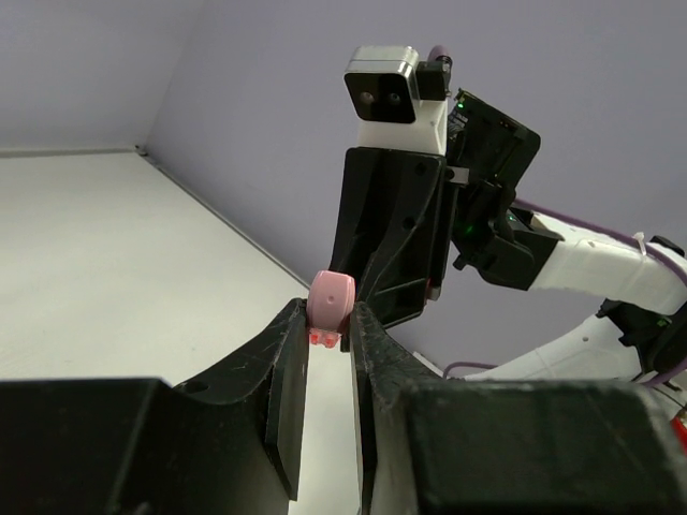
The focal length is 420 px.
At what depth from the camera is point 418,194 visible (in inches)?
9.56

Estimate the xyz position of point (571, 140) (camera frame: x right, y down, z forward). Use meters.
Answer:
(0.360, -0.198, 0.665)

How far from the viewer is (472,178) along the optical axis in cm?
32.1

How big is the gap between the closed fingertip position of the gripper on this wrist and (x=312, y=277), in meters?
0.731

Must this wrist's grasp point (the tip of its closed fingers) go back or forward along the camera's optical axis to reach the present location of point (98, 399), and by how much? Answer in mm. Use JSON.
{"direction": "back", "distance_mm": 116}

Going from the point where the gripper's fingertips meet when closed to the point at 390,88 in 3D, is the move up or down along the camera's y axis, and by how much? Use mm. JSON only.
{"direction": "up", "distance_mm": 120}

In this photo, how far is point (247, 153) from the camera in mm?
851

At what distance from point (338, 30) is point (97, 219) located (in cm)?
50.9

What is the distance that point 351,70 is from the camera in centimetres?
24.7

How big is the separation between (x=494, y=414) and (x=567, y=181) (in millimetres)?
754

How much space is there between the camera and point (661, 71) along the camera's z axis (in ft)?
1.983

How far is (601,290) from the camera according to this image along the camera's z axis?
15.94 inches

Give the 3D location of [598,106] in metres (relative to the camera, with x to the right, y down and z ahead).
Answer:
(0.389, -0.242, 0.641)

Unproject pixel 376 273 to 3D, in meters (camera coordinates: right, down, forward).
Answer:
(0.016, 0.005, 0.229)

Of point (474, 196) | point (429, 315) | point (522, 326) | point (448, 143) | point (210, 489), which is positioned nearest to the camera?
point (210, 489)

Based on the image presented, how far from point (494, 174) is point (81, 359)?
446 mm

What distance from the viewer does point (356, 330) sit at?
4.39 inches

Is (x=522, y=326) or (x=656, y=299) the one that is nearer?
(x=656, y=299)

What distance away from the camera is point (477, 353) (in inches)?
32.24

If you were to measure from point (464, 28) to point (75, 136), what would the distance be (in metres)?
0.700

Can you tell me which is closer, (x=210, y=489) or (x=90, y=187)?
(x=210, y=489)

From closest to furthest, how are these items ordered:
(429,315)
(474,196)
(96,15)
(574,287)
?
(474,196)
(574,287)
(96,15)
(429,315)

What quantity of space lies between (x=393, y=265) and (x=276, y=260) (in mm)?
614

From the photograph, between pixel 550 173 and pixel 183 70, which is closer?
pixel 550 173

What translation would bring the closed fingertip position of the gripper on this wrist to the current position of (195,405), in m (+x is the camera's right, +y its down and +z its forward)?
(-0.008, -0.003, -0.111)

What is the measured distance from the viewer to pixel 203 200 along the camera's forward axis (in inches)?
34.31

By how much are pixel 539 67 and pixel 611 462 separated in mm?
755
